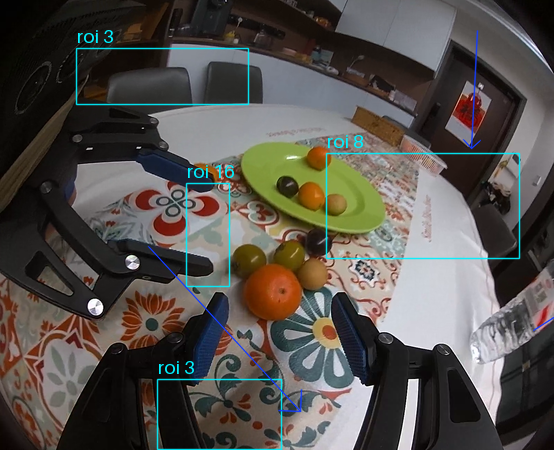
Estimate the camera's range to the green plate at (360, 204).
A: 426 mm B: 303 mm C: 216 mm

B: 303 mm

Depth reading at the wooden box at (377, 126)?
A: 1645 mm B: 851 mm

B: 851 mm

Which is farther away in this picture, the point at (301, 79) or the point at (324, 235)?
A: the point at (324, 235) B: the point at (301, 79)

B: the point at (301, 79)

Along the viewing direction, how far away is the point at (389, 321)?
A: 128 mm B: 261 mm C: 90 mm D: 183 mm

D: 183 mm

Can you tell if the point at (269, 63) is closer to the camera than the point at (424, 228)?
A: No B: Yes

A: No

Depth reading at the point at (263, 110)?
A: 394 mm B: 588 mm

B: 588 mm

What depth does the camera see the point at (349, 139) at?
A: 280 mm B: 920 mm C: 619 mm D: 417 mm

C: 619 mm

